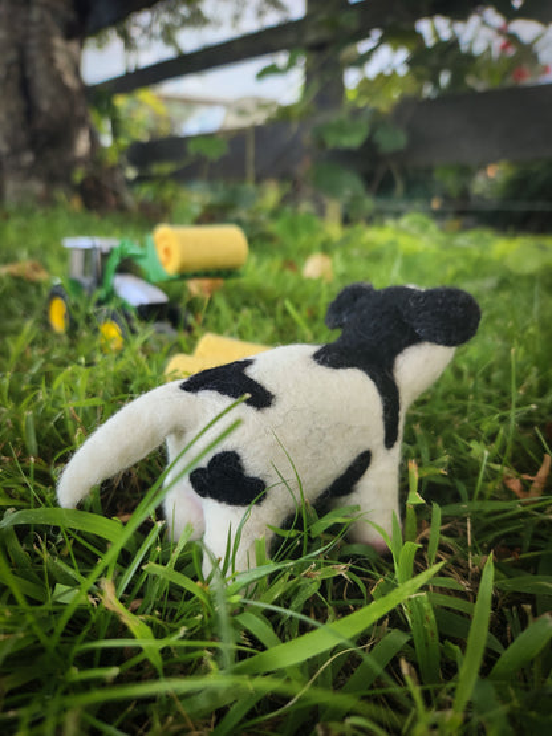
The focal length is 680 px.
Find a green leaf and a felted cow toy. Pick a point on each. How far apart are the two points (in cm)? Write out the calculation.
Green leaf: at (333, 630), depth ≈ 19.2 cm
Felted cow toy: at (288, 423), depth ≈ 23.2 cm
Difference across the image ≈ 5.6 cm
Depth difference = 23.2 - 19.2 = 4.0 cm
Total distance = sqrt(difference across the image^2 + depth difference^2) = sqrt(5.6^2 + 4.0^2) = 6.9 cm
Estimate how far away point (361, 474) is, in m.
0.249
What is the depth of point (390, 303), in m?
0.276
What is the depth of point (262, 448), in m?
0.227
